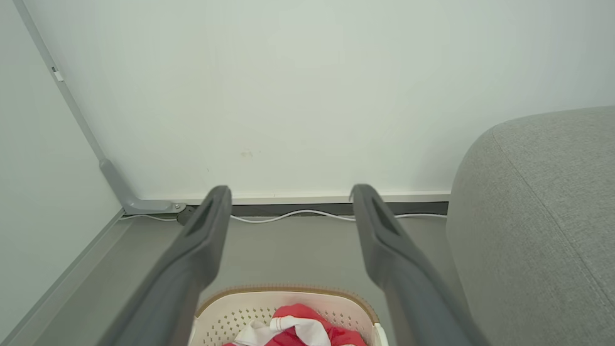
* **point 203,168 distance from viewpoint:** 77.5 cm
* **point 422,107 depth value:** 62.5 cm
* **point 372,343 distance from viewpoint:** 41.0 cm
